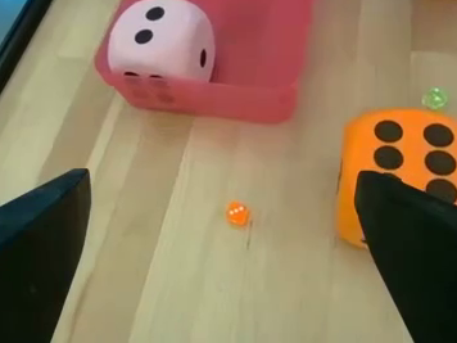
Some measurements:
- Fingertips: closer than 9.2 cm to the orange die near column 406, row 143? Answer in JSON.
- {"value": false}
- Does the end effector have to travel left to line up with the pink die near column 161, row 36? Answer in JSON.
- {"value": true}
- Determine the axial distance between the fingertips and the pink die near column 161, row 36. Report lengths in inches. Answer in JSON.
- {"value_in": 10.1}
